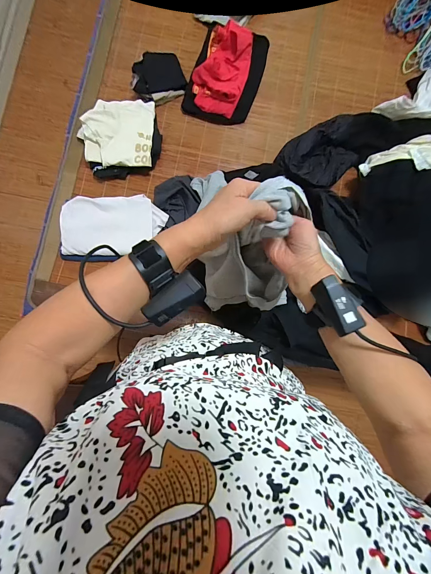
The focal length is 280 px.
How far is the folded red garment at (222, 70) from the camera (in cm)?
88.0
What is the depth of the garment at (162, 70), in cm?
92.7
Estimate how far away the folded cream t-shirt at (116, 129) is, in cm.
86.5
